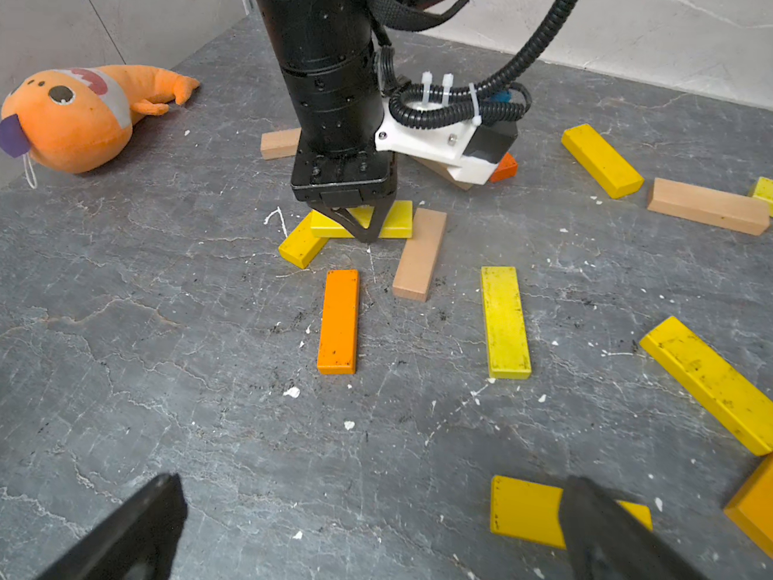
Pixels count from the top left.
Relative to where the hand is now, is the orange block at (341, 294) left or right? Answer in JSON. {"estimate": "left"}
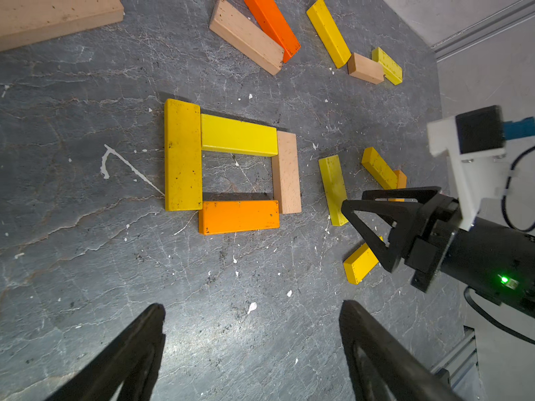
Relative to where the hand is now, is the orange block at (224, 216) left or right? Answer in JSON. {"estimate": "left"}
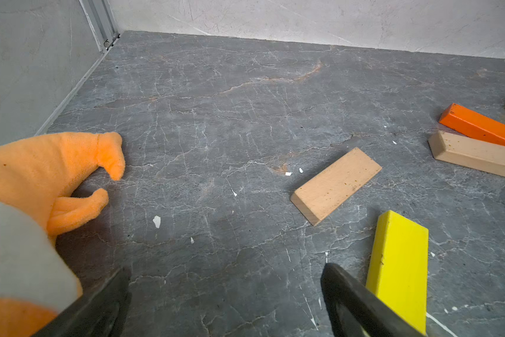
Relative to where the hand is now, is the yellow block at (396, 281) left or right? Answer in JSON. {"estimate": "right"}
